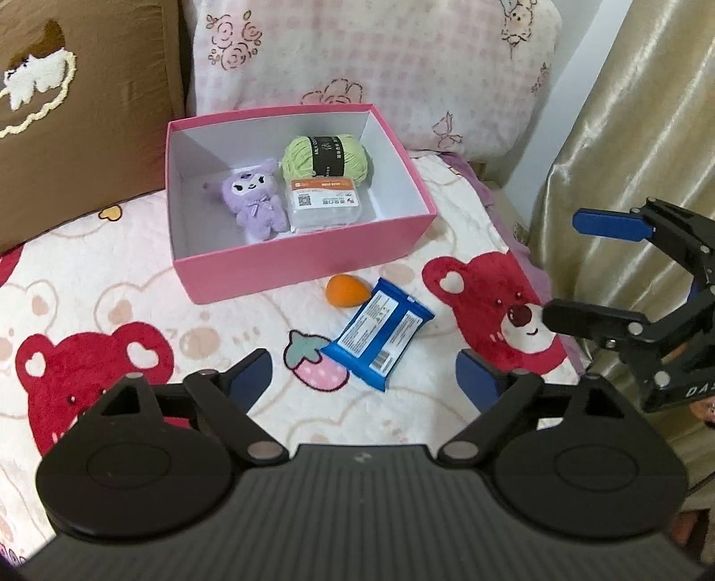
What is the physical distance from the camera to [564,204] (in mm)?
654

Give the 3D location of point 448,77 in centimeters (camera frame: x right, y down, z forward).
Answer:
(13.7, -31.1, 44.4)

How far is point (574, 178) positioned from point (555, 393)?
2.344 feet

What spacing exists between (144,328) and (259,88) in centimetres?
32.7

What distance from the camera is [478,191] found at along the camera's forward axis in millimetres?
545

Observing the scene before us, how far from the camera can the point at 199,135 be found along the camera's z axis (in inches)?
14.46

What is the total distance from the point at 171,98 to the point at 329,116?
21.9 centimetres

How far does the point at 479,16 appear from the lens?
1.172 ft

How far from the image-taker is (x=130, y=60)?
0.802ft

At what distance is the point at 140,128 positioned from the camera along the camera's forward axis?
1.016ft

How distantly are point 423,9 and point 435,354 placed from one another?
1.515 feet

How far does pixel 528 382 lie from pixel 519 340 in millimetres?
396

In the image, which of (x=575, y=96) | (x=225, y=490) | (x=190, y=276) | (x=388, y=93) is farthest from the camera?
(x=575, y=96)

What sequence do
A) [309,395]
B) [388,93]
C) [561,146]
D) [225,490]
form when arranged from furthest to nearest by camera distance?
[561,146]
[388,93]
[309,395]
[225,490]

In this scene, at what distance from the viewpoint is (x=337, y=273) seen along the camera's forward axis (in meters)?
0.423

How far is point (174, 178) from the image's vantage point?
1.149ft

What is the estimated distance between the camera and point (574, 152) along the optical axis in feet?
1.879

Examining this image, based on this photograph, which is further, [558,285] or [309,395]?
[558,285]

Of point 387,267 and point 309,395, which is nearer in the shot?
point 309,395

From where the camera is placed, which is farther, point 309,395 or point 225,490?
point 309,395

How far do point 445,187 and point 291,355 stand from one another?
368 mm

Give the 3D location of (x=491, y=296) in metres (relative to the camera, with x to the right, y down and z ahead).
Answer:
(0.190, 0.029, 0.461)

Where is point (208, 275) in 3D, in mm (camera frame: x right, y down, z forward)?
(-149, 0, 304)
